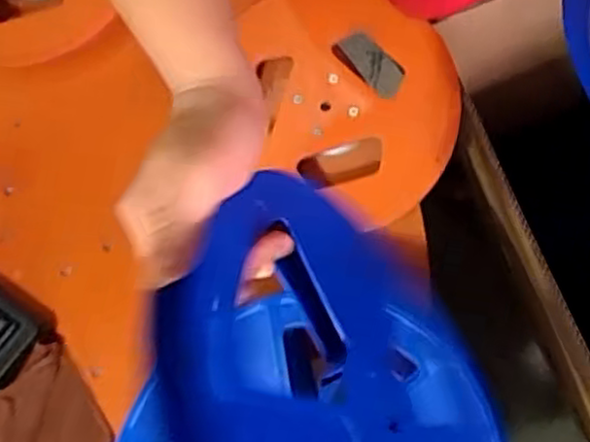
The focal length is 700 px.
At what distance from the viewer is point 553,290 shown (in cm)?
60.9

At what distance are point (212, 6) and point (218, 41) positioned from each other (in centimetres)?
2.2

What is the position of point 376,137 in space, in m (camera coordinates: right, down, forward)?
(0.087, -0.086, 0.712)

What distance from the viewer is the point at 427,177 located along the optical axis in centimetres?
69.7

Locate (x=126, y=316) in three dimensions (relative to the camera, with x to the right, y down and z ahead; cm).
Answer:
(-15.9, 9.4, 81.8)

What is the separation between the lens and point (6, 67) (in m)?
0.86

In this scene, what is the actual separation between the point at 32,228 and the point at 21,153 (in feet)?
0.27

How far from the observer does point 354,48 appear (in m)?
0.73

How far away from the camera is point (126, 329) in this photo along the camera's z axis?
0.81 meters

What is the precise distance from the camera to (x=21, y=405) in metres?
0.79

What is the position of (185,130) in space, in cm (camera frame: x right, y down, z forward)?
(-4.9, -4.6, 36.8)

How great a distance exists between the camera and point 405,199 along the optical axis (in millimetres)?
692

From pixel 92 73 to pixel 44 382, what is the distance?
0.34 metres

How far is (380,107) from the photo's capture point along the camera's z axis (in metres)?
0.72

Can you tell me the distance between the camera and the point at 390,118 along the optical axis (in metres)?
0.71
